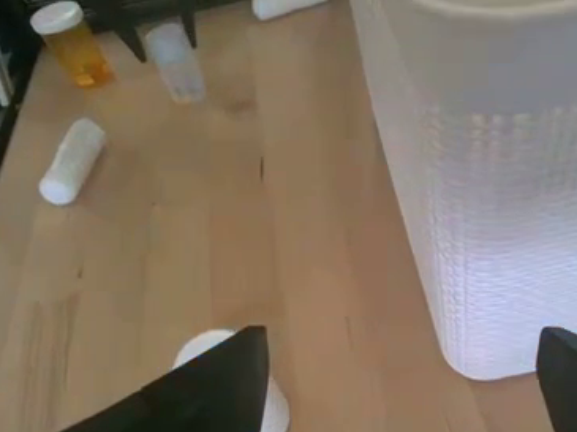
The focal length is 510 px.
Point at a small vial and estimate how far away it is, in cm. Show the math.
Position in the image: (174, 56)
Edge pixels: (159, 73), (195, 55)
Apparent span = √((195 - 159)² + (73 - 55)²) = 40 px
True span ≈ 3.5 cm
Depth = focal length × true span / apparent span = 510 × 3.5 / 40 = 44.6 cm
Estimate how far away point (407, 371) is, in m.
0.29
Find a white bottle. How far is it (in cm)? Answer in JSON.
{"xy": [82, 144], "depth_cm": 42.0}
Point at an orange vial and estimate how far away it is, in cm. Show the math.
Position in the image: (57, 19)
Edge pixels: (54, 55), (92, 36)
Apparent span = √((92 - 54)² + (55 - 36)²) = 42 px
True span ≈ 4.0 cm
Depth = focal length × true span / apparent span = 510 × 4.0 / 42 = 48.6 cm
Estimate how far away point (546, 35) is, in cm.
10.3
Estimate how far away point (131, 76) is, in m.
0.51
